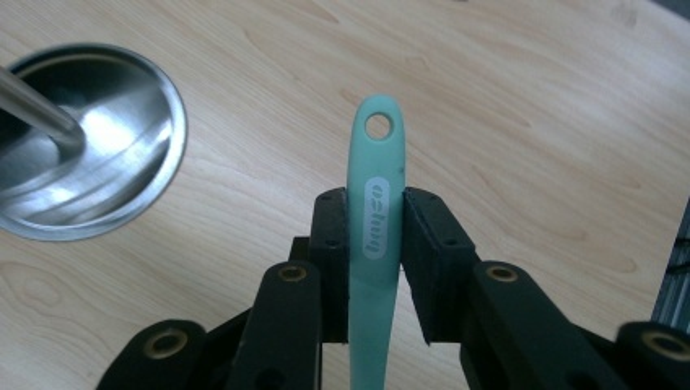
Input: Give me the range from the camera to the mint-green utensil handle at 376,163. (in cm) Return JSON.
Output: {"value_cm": 9.6}
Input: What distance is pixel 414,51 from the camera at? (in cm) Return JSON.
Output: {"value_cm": 28.9}
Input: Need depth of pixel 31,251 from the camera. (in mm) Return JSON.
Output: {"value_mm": 225}
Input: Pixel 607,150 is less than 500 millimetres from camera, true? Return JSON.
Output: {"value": true}
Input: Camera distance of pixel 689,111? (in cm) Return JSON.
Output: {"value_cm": 29.6}
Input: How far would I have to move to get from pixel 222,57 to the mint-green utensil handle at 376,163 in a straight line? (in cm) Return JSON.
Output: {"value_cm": 22.7}
